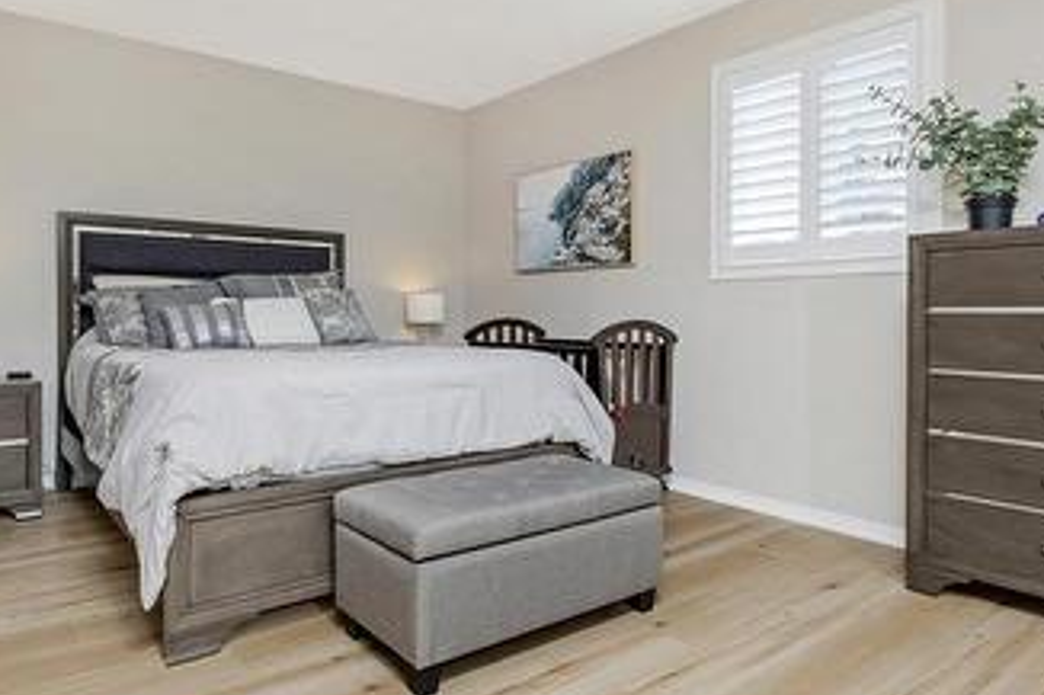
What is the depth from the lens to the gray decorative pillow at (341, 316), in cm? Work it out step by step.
Opposite edges: (329, 287), (352, 344)
True size parallel to the image plane ≈ 31.9 cm
Apparent size = √((352 - 329)² + (344 - 287)²) = 61 px
Focal length ≈ 700 px
Depth = focal length · true size / apparent size = 700 · 31.9 / 61 = 366.1 cm
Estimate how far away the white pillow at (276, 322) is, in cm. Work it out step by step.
Opposite edges: (244, 322), (313, 320)
True size parallel to the image plane ≈ 33.7 cm
Apparent size = √((313 - 244)² + (322 - 320)²) = 69 px
Depth = focal length · true size / apparent size = 700 · 33.7 / 69 = 341.9 cm
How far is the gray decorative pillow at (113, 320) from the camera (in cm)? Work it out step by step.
Opposite edges: (84, 296), (147, 346)
True size parallel to the image plane ≈ 37.8 cm
Apparent size = √((147 - 84)² + (346 - 296)²) = 80 px
Depth = focal length · true size / apparent size = 700 · 37.8 / 80 = 330.7 cm
